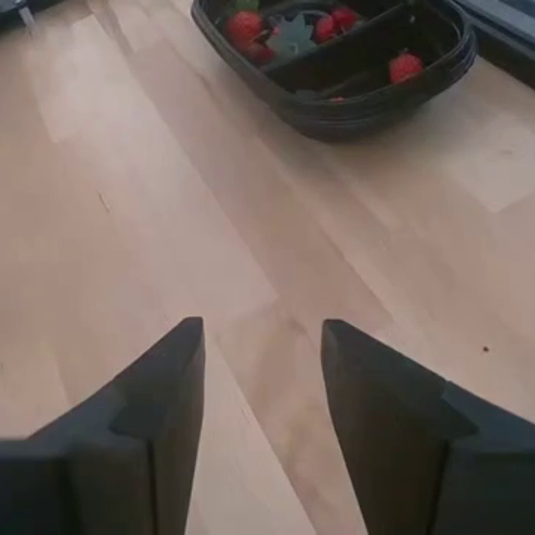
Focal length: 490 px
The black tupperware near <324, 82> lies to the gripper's right.
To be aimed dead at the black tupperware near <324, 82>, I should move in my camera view up.
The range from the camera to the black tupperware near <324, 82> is thirty-seven centimetres.
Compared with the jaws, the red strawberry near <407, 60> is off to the right.
